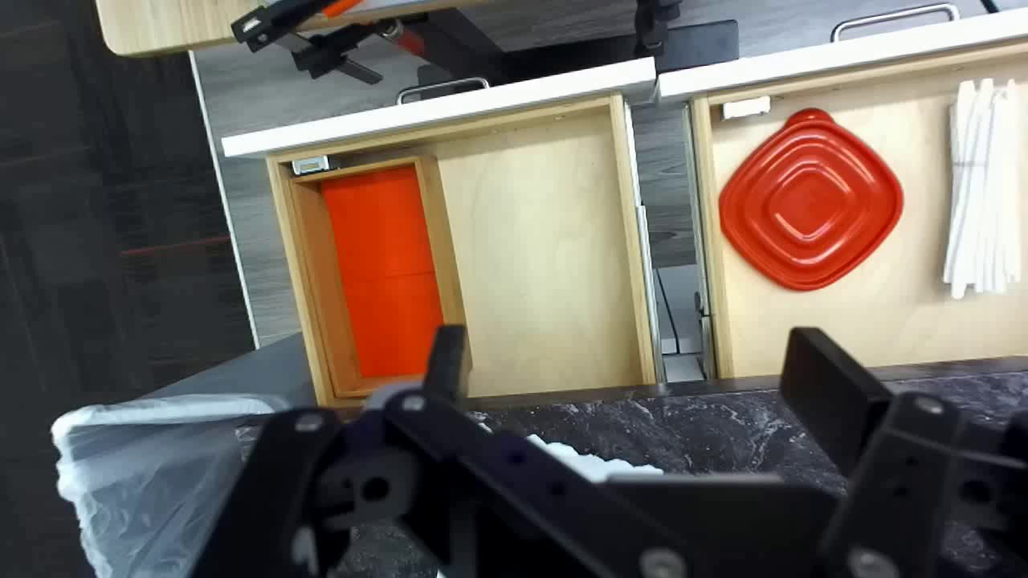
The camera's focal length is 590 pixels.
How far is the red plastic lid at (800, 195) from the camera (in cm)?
62.1
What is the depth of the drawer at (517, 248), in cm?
63.9
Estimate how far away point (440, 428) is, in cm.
10.8
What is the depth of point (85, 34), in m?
1.560
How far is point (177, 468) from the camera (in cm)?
103.5
